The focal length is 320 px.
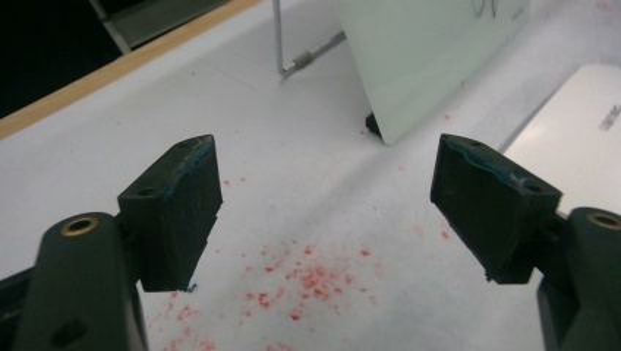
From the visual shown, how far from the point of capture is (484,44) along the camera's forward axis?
10.41 inches

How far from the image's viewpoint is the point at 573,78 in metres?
0.240

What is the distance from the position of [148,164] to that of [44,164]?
92mm

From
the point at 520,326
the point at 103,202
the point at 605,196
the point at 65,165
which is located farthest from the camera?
the point at 65,165

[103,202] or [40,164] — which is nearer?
[103,202]

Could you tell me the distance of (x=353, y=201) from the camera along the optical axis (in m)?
0.198

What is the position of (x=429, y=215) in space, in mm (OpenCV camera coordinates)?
(69, 23, 185)

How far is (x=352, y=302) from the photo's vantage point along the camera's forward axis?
0.520ft

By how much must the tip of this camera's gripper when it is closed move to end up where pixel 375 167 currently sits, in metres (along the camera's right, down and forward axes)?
(0.039, -0.001, 0.105)

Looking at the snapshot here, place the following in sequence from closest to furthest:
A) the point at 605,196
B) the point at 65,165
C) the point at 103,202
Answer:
the point at 605,196, the point at 103,202, the point at 65,165

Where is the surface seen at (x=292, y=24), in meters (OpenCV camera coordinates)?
(-0.021, -0.170, 0.354)

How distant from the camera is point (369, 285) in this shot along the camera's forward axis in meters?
0.162

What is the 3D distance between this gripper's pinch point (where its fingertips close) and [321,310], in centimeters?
8.7

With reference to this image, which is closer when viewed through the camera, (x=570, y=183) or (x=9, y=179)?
(x=570, y=183)

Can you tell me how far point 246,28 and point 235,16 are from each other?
0.140ft

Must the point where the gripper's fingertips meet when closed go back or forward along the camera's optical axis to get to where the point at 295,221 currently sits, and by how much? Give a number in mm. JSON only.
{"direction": "forward", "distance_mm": 85}

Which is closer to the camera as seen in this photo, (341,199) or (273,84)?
(341,199)

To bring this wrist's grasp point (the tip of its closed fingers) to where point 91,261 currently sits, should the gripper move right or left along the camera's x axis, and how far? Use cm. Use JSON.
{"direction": "left", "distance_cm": 4.4}

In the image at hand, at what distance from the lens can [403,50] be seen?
0.210m

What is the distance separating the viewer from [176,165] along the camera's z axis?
0.255ft

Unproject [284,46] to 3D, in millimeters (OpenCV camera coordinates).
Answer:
(-26, -133, 325)

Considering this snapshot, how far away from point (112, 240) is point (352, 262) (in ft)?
0.431

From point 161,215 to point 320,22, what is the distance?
0.336 m

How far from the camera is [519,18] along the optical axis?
0.290m

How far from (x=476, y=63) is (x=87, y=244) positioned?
0.961 ft

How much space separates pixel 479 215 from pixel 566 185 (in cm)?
14.6

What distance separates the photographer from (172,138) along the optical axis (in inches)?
10.01
